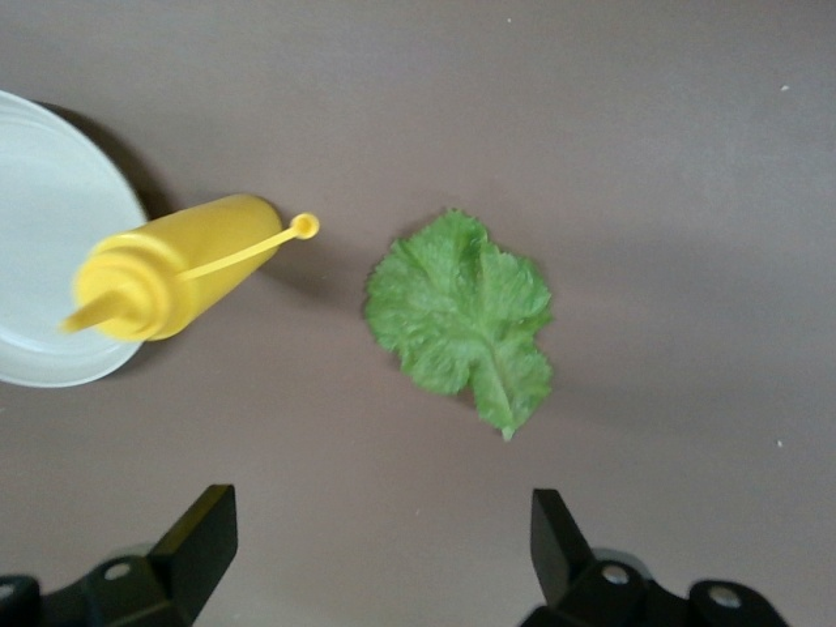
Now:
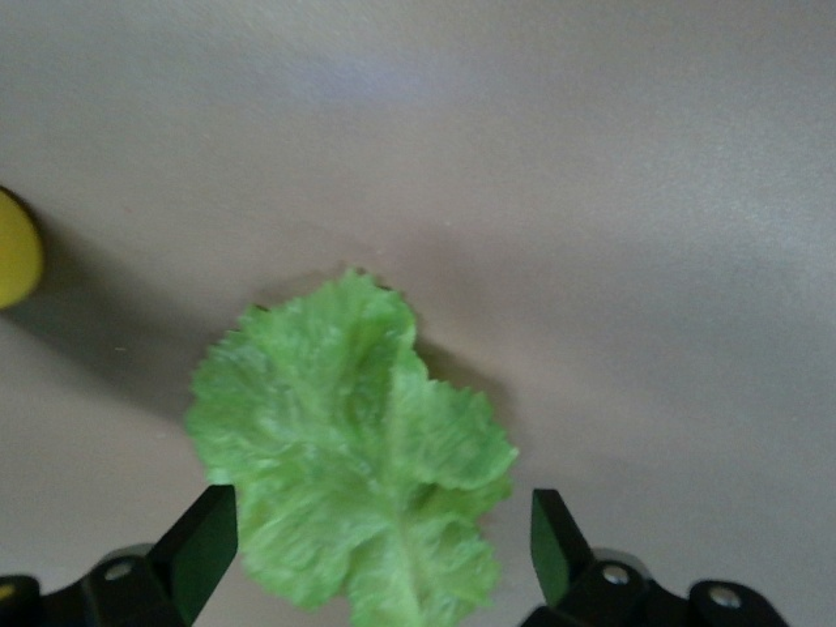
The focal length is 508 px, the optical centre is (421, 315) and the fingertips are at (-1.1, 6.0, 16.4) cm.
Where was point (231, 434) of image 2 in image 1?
[393, 312]
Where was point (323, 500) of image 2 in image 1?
[449, 341]
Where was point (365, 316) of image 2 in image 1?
[460, 232]
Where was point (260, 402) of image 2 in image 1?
[408, 291]
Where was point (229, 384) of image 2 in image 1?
[389, 284]
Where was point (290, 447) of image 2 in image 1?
[427, 314]
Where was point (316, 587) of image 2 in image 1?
[455, 383]
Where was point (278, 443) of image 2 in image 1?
[421, 312]
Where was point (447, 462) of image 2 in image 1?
[515, 300]
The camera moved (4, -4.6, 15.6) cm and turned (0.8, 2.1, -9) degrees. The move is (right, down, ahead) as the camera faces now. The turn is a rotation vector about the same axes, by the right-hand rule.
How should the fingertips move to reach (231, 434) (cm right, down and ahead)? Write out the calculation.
In image 1: (393, 312)
Lens distortion: small
Without the rotation = (393, 312) rotated by (-0.8, -2.1, 9) degrees = (375, 313)
Shift in x = 375 − 231 = 144 px
Pixels from centre = 375 − 421 = -46 px
Depth = (focal length × move right − pixels from centre × move ahead) / shift = (508 × 4 − (-46) × 15.6) / 144 = (2032 − (-717.6)) / 144 = 2749.6 / 144 = 19.1 cm
Right of the camera = (x − centre x) × depth / focal length = (231 − 421) × 19.1 / 508 = -7.1 cm
Down from the camera = (y − centre y) × depth / focal length = (434 − 315) × 19.1 / 508 = 4.5 cm
Offset = (right, down, depth) − fingertips = (-7.1, 4.5, 19.1) − (-1.1, 6.0, 16.4) = (-6.0, -1.5, 2.7) cm
If I closed now, would that point be between the fingertips? no
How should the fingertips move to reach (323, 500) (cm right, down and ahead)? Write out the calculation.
In image 1: (449, 341)
Lens distortion: small
Without the rotation = (449, 341) rotated by (-0.8, -2.1, 9) degrees = (425, 351)
Shift in y = 351 − 500 = -149 px
Pixels from centre = 351 − 315 = 36 px
Depth = (focal length × move down − pixels from centre × move ahead) / shift = (508 × (-4.6) − 36 × 15.6) / (-149) = (-2336.8 − 561.6) / (-149) = -2898.4 / (-149) = 19.5 cm
Right of the camera = (x − centre x) × depth / focal length = (323 − 421) × 19.5 / 508 = -3.8 cm
Down from the camera = (y − centre y) × depth / focal length = (500 − 315) × 19.5 / 508 = 7.1 cm
Offset = (right, down, depth) − fingertips = (-3.8, 7.1, 19.5) − (-1.1, 6.0, 16.4) = (-2.7, 1.1, 3.1) cm
If I closed now, would that point be between the fingertips? no
